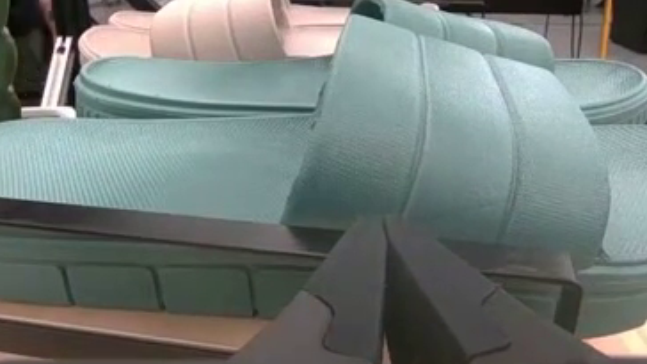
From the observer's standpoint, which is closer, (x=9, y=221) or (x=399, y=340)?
(x=399, y=340)

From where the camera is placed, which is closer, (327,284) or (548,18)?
(327,284)

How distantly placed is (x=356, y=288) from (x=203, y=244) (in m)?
0.065

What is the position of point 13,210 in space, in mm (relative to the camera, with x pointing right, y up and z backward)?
(-75, -7, -141)

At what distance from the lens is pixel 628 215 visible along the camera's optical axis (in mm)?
158

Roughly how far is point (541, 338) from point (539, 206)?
0.253ft

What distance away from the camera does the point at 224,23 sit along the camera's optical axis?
1.039ft

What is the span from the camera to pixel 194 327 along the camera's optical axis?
0.149m

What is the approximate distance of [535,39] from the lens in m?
0.232

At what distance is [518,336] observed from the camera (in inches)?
2.48

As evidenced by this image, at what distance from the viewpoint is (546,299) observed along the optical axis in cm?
12.8

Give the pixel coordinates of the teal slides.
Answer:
(303, 167)

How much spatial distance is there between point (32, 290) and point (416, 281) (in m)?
0.116

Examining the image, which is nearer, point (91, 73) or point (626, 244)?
point (626, 244)

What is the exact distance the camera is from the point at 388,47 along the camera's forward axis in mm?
163

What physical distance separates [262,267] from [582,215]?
77 mm

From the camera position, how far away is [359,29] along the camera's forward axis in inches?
6.66

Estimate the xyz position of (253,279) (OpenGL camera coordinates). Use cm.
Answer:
(-1.7, -2.3, -14.2)
